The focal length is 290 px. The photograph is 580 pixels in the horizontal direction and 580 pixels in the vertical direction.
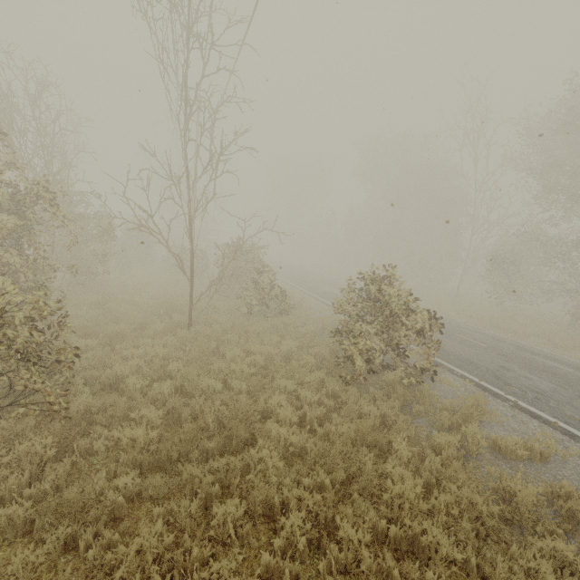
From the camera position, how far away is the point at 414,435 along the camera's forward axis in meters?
6.41

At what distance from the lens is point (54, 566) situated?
10.8ft

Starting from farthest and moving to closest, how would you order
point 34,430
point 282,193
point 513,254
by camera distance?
point 282,193 > point 513,254 > point 34,430

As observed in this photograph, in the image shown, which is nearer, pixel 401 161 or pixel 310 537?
pixel 310 537

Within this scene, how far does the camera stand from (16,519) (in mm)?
3484

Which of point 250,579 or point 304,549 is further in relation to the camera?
point 304,549

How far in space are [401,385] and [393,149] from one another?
113 ft

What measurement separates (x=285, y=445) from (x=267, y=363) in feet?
9.84

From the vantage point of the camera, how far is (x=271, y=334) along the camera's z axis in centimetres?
1091

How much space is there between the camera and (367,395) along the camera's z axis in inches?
294

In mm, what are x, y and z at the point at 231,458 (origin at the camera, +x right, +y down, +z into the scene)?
(-907, 2609, 4500)

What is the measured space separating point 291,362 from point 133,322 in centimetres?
616

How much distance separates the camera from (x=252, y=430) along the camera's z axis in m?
5.44

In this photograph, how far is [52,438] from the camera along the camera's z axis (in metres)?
4.50

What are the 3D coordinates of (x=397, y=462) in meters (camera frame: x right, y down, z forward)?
(1.92, 3.09, 5.19)

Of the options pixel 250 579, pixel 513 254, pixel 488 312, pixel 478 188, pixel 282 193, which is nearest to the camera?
pixel 250 579

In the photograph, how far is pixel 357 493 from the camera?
4684 millimetres

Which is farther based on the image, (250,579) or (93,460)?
(93,460)

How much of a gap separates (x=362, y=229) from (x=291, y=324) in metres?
30.3

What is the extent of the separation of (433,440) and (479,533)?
184 cm

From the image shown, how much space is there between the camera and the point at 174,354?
8.09 m
